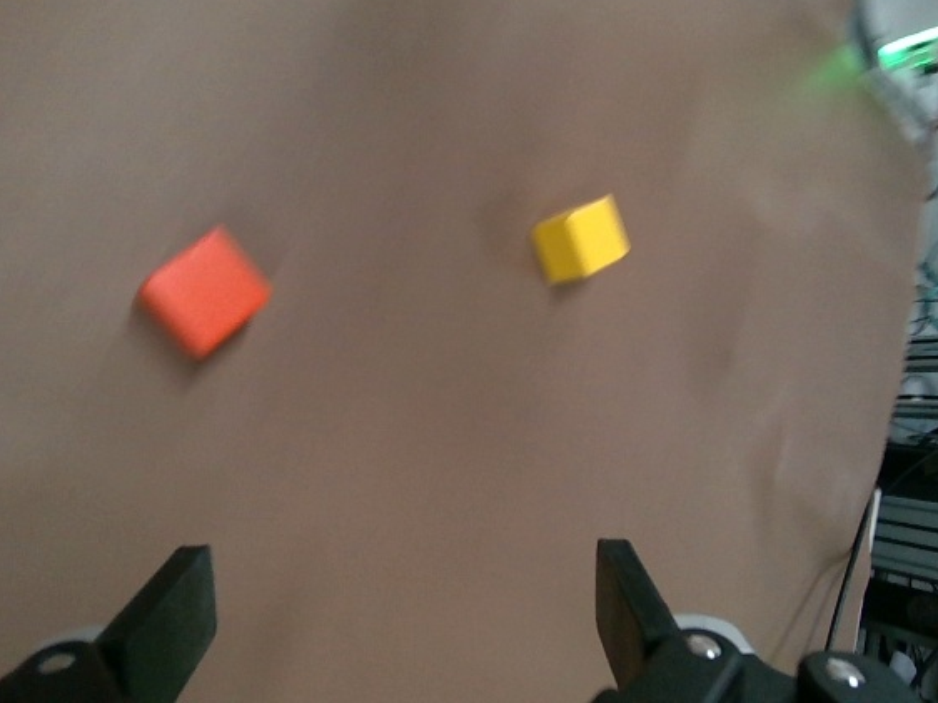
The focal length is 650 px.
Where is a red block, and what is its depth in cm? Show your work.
Position in the image: (207, 293)
Edges: (165, 327), (248, 257)
Apparent span = sqrt((248 - 165)^2 + (327 - 257)^2) = 109 px
True span ≈ 6.1 cm
Distance from the camera = focal length * true span / apparent span = 650 * 6.1 / 109 = 36.4 cm
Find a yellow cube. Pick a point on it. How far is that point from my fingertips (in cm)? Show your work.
Where the fingertips would meet: pixel (408, 554), depth ≈ 16.4 cm
Yellow cube: pixel (583, 239), depth ≈ 51.4 cm
Ahead = object depth - fingertip depth = 51.4 - 16.4 = 35.0 cm
Right of the fingertips ≈ 11.7 cm
Down from the fingertips ≈ -11.8 cm
Distance = sqrt(ahead^2 + right^2 + down^2) = sqrt(35.0^2 + 11.7^2 + (-11.8)^2) = 38.7 cm
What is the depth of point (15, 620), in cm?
34.1
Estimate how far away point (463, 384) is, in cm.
49.9
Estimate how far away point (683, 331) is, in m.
0.634
